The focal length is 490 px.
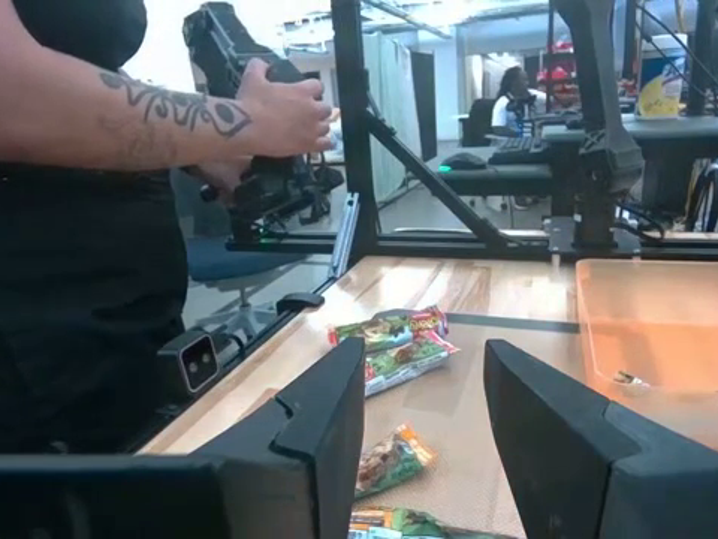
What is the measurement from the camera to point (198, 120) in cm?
42.1

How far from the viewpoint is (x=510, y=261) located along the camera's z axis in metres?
0.73

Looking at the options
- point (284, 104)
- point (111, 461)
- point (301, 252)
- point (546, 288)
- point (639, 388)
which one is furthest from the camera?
point (301, 252)

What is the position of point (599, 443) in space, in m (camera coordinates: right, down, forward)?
(0.031, 0.022, 0.060)

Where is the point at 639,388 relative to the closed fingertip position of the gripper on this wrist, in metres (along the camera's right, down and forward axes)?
(0.159, 0.055, 0.183)

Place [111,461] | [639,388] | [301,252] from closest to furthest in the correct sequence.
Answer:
[111,461]
[639,388]
[301,252]

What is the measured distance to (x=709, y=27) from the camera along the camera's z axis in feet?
3.81

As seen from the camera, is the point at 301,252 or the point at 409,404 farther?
the point at 301,252

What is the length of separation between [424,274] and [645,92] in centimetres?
98.5

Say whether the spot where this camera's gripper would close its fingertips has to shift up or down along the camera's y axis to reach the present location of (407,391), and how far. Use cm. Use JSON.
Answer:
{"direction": "down", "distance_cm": 8.8}

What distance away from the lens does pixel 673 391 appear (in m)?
0.28

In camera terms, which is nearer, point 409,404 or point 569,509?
point 569,509

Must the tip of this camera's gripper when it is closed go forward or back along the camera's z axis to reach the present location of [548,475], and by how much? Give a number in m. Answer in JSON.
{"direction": "back", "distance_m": 0.034}

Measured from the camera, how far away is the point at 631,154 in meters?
0.64

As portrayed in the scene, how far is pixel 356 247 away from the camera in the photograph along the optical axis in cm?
80.6

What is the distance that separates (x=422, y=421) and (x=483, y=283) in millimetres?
312

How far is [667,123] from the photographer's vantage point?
1151 mm

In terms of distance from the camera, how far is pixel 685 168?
1040 millimetres

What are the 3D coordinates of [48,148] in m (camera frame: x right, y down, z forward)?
(-0.233, -0.090, 0.373)

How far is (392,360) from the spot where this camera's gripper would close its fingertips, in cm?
33.7

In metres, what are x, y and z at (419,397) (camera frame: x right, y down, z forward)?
(0.053, 0.110, 0.416)

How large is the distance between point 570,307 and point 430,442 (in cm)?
29.0

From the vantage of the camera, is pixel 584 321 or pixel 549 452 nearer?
pixel 549 452

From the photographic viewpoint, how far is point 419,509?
0.980 feet

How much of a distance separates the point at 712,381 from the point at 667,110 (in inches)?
43.92

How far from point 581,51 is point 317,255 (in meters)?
0.51

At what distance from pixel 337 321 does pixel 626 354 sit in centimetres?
31.1
